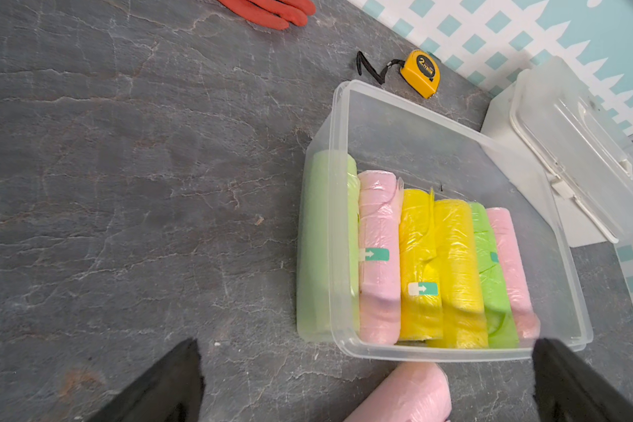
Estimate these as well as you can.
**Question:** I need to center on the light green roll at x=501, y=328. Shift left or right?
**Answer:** Right

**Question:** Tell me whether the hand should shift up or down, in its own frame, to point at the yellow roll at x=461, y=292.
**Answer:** Down

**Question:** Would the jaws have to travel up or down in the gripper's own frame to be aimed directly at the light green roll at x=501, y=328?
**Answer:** Down

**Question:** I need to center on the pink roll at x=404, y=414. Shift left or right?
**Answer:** Right

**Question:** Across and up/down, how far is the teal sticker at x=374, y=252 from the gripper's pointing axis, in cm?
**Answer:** 0.9 cm right, 9.6 cm down

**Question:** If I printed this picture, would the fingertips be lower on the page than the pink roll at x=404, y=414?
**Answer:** No

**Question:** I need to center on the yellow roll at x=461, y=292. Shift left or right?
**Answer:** Right

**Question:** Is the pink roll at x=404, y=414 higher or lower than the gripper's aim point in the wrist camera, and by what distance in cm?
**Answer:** 16.9 cm down

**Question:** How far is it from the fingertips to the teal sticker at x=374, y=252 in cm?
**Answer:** Approx. 18.8 cm

